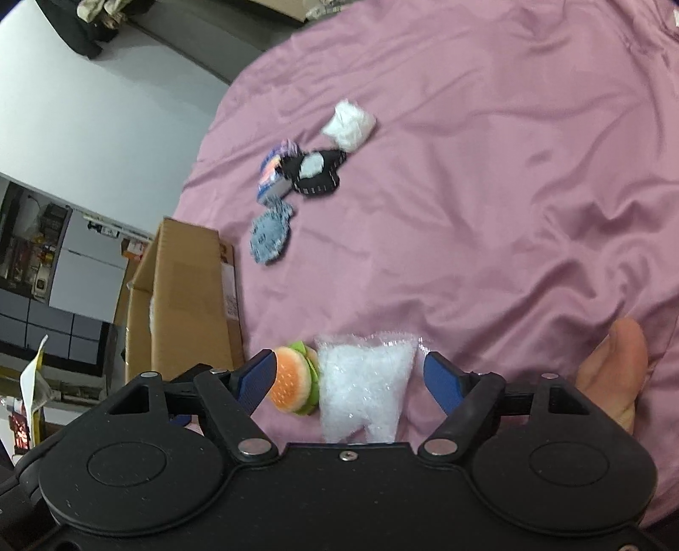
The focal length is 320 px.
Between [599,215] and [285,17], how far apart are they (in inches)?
31.34

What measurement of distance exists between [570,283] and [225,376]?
16.7 centimetres

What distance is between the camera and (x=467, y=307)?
17.0 cm

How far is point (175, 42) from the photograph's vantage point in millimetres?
1051

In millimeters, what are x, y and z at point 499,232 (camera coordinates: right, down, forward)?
(90, -29, 174)

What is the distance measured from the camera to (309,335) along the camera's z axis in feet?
0.781

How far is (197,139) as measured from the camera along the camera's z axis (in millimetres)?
1364

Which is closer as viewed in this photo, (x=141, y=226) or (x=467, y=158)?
(x=467, y=158)

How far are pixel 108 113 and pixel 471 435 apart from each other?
1.651m

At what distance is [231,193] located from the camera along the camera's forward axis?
0.392m

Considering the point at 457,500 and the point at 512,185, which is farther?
the point at 512,185

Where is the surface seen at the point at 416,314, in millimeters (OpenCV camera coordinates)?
(41, 21, 187)

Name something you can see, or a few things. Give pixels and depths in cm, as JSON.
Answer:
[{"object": "white tooth-shaped cushion", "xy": [365, 382], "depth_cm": 18.3}]

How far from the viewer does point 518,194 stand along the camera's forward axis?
170 millimetres

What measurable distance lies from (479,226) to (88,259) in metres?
2.713

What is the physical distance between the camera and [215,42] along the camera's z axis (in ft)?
3.478

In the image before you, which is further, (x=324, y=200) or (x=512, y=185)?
(x=324, y=200)

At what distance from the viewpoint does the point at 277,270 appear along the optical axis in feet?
0.943
